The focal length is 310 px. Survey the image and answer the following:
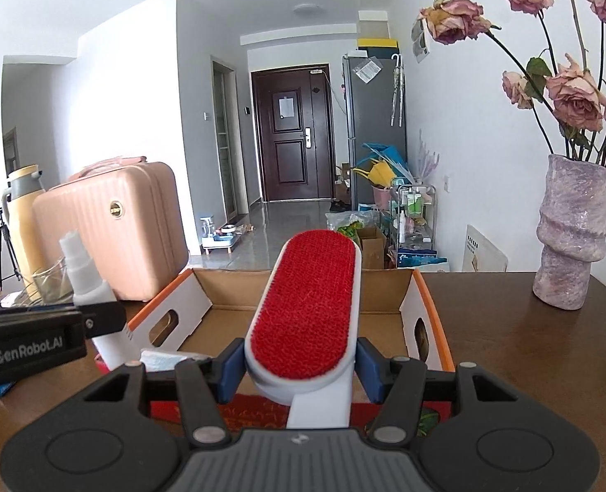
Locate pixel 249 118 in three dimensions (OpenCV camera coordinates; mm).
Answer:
(-786, -1913, 4271)

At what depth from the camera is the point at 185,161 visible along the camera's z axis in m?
2.570

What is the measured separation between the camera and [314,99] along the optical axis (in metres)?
4.248

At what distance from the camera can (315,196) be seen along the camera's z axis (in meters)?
4.768

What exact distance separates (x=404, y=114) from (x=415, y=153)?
21.09 inches

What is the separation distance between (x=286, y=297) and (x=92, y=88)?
3.535m

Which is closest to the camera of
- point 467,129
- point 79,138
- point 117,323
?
point 117,323

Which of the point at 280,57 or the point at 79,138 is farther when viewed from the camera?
the point at 280,57

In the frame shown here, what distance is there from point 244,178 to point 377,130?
1933mm

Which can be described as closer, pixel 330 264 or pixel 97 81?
pixel 330 264

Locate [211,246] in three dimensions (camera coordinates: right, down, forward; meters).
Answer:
(-0.877, -0.008, 2.886)

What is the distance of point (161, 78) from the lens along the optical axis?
89.88 inches

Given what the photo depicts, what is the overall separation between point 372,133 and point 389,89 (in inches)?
18.50

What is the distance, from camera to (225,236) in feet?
9.861

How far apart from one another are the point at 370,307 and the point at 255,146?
4.489 meters

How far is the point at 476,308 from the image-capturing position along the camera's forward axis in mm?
406

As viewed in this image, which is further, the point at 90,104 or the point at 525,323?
the point at 90,104

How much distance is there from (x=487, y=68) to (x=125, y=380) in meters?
1.387

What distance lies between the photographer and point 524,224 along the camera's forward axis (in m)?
0.828

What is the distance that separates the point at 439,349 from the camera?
24.2 centimetres

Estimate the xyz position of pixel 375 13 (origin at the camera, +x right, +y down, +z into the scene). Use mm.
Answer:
(823, -2722, 2732)

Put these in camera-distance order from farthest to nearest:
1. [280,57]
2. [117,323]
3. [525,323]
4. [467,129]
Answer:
1. [280,57]
2. [467,129]
3. [525,323]
4. [117,323]

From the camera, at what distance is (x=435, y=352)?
0.823 ft
